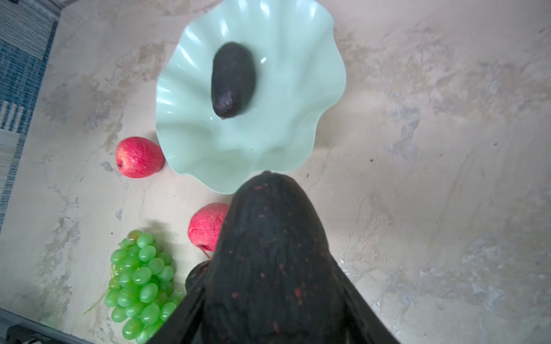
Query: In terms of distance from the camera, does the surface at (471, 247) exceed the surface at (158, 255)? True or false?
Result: False.
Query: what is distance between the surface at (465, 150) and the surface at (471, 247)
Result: Around 3 inches.
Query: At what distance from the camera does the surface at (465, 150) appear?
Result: Around 7 inches.
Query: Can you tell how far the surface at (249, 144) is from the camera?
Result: Around 10 inches.
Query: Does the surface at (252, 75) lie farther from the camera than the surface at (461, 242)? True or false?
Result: True.
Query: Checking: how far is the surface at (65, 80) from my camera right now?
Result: Around 18 inches.
